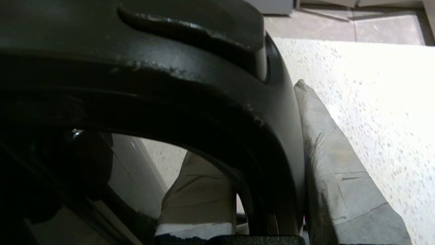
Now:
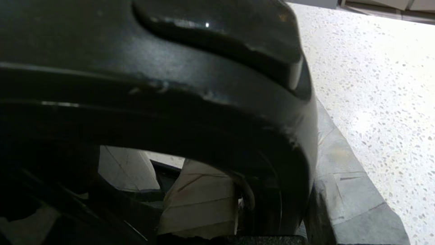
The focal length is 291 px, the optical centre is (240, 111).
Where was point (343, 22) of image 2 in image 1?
[305, 49]
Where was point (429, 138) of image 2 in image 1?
[387, 143]
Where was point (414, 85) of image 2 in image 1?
[369, 100]
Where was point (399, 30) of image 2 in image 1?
[352, 52]
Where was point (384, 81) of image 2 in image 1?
[346, 100]
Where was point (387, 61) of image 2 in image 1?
[345, 81]
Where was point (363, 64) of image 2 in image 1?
[327, 86]
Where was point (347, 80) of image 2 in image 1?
hidden
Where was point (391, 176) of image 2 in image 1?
hidden
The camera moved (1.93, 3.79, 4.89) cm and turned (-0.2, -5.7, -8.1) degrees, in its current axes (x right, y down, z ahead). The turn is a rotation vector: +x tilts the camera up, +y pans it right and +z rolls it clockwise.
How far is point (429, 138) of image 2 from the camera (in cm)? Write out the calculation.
In image 1: (387, 143)
Lens distortion: small
Without the rotation = (387, 143) rotated by (0.2, 5.7, 8.1) degrees = (419, 167)
Disparity in y = 167 − 138 = 29 px
Pixels from centre = 167 − 111 = 56 px
Depth = (focal length × move down − pixels from centre × move ahead) ÷ disparity = (291 × 3.79 − 56 × 4.89) ÷ 29 = (1102.89 − 273.84) ÷ 29 = 829.05 ÷ 29 = 28.6 cm
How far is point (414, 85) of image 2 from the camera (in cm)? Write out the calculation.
In image 1: (369, 100)
Lens distortion: small
Without the rotation = (369, 100) rotated by (0.2, 5.7, 8.1) degrees = (406, 120)
Disparity in y = 120 − 85 = 35 px
Pixels from centre = 120 − 111 = 9 px
Depth = (focal length × move down − pixels from centre × move ahead) ÷ disparity = (291 × 3.79 − 9 × 4.89) ÷ 35 = (1102.89 − 44.01) ÷ 35 = 1058.88 ÷ 35 = 30.3 cm
